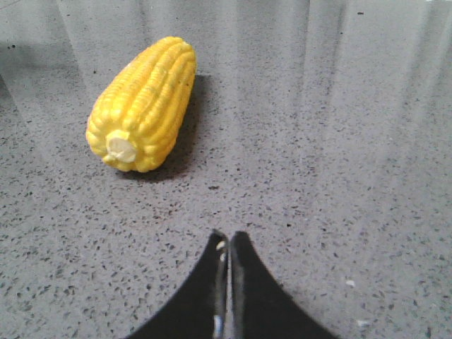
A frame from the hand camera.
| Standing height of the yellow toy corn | 5 cm |
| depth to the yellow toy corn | 19 cm |
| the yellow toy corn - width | 5 cm |
